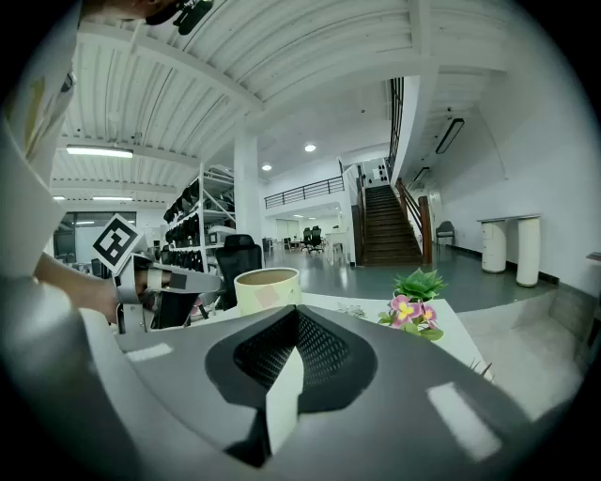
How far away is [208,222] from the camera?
6.564 feet

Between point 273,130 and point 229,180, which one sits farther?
point 273,130

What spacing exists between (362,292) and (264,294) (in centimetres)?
175.7

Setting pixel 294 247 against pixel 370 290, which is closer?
pixel 370 290

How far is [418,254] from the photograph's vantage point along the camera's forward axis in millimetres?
2341

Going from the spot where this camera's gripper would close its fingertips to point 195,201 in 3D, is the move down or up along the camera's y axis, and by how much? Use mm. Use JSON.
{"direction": "up", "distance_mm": 507}

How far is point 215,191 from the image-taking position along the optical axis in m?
1.799

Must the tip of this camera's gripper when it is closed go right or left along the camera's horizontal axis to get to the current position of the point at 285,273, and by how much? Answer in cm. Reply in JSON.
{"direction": "left", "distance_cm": 3.2}

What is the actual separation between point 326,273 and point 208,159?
10.684 ft

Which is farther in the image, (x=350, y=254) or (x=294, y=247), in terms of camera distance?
(x=294, y=247)

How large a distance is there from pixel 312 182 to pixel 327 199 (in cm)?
113.7

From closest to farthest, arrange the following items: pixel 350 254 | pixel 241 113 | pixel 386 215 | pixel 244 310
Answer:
1. pixel 244 310
2. pixel 241 113
3. pixel 350 254
4. pixel 386 215

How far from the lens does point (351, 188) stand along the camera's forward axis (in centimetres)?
305.7

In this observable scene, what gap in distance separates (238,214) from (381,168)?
618.8 cm

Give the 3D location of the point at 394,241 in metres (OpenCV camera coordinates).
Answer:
(2.160, 0.116, 2.829)

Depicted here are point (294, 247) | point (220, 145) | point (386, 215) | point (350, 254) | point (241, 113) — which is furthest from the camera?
point (294, 247)

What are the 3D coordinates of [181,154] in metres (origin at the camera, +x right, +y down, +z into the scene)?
(-2.281, -1.611, 2.088)

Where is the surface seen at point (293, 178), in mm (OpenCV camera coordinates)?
(-230, -2752, 6495)

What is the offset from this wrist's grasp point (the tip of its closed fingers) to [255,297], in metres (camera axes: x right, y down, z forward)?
(-0.085, 0.078, 0.182)

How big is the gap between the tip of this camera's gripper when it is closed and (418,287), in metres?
0.325

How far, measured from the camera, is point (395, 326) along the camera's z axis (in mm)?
192

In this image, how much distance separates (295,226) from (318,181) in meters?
2.269

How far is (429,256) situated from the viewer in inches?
79.96

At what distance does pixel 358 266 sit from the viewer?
2803 mm

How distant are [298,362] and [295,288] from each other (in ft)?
0.566

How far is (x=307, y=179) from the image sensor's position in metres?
6.276

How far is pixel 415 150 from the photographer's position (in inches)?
85.14
